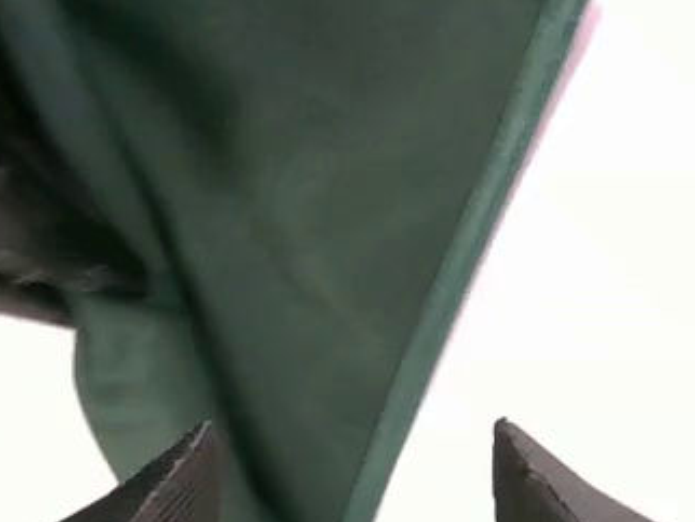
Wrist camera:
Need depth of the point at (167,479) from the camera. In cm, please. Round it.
It's 11 cm away.
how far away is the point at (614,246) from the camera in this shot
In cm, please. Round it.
The point at (614,246) sits about 20 cm away.
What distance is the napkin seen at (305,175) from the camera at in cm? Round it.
I'd say 21 cm.
